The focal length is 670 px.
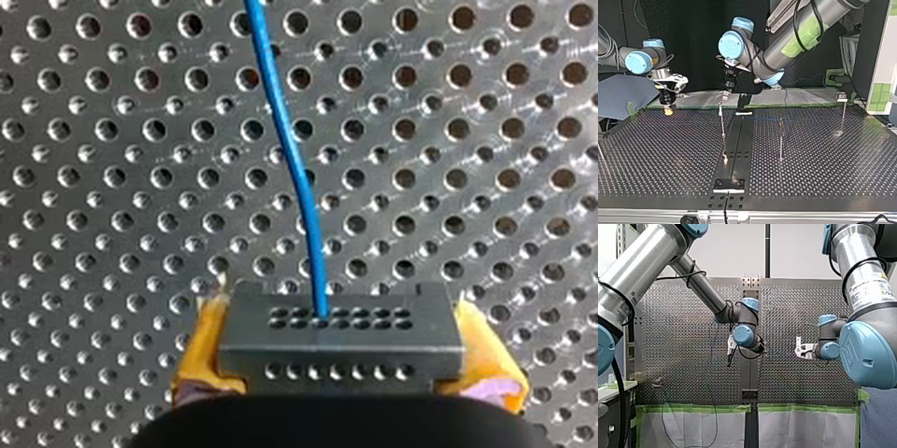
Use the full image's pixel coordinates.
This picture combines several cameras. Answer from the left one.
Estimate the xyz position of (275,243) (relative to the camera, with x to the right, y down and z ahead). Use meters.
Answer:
(-0.010, 0.009, 0.285)

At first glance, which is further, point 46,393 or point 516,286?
point 46,393

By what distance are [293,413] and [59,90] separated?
0.229 meters

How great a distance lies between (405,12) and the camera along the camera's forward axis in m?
0.243

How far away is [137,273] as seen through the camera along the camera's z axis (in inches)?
11.88

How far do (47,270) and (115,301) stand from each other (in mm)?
33

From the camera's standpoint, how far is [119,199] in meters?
0.288

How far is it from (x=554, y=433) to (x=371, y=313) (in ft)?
0.733

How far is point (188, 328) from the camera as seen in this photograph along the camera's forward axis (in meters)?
0.309

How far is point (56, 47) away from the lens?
26.7 cm

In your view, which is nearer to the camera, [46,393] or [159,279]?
[159,279]

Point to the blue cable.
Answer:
[288, 132]

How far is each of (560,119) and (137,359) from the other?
215 mm

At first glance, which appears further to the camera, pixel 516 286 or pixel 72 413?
pixel 72 413

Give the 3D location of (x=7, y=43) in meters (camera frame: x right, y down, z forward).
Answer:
(-0.113, -0.071, 0.270)

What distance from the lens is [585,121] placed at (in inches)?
9.65

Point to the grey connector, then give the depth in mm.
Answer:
[340, 342], 112 mm

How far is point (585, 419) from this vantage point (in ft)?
0.967

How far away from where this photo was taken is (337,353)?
111 millimetres
